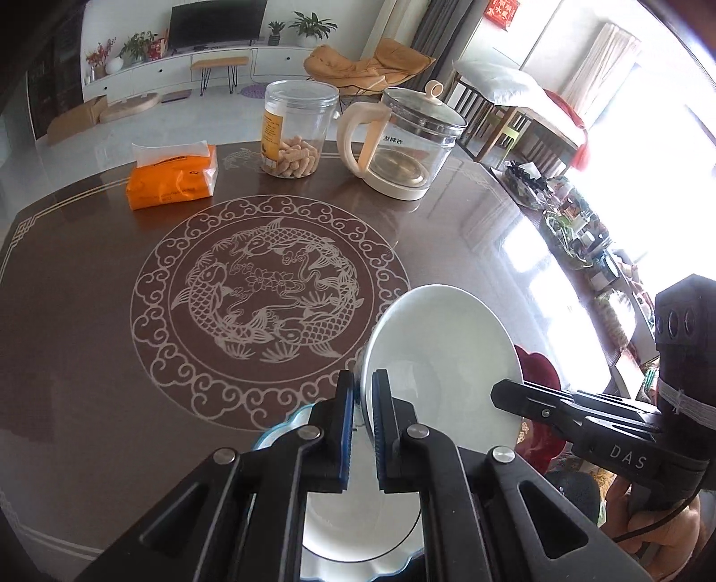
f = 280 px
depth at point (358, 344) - 31.1 cm
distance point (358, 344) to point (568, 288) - 55.7 cm
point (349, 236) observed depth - 38.9 cm
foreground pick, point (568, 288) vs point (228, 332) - Point (228, 332)
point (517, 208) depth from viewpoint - 63.8 cm
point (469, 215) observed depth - 52.3 cm
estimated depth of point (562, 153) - 202.5 cm
